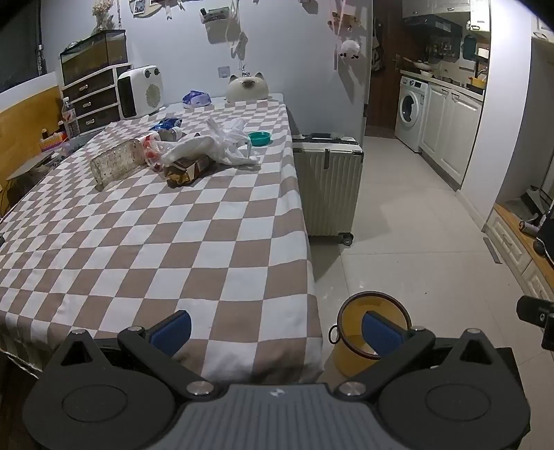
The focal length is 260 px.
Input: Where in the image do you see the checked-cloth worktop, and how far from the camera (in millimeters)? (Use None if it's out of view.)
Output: 208,242, 281 mm
